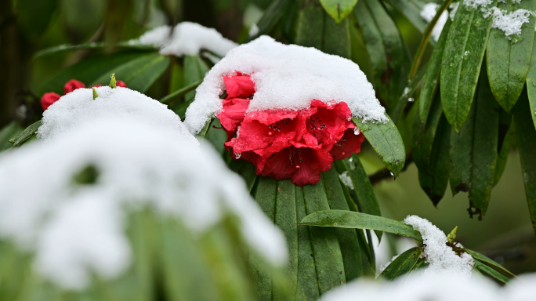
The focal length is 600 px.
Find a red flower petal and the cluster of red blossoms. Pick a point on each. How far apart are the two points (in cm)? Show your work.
Red flower petal: at (347, 145), depth ≈ 50.2 cm
Cluster of red blossoms: at (286, 134), depth ≈ 47.1 cm
Offset across the image ≈ 5.3 cm
Depth offset = 50.2 − 47.1 = 3.1 cm
Distance = √(offset across the image² + depth offset²) = √(5.3² + 3.1²) = 6.1 cm
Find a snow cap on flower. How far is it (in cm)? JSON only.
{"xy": [287, 81], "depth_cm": 49.1}
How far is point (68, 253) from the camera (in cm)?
30.1
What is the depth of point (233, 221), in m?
0.329
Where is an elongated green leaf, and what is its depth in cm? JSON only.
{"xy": [484, 146], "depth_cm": 56.6}
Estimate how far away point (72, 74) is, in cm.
66.7
